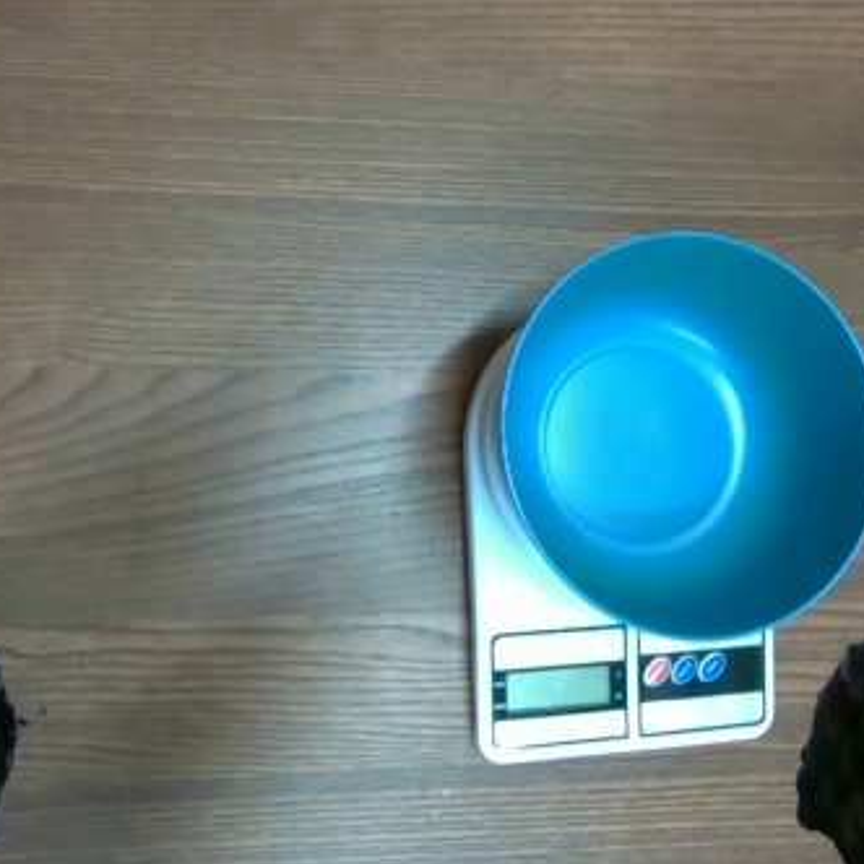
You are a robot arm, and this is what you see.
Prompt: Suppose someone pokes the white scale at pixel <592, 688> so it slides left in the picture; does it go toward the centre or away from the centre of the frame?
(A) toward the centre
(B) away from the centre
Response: (A) toward the centre

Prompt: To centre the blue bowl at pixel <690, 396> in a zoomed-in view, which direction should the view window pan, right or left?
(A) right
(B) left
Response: (A) right

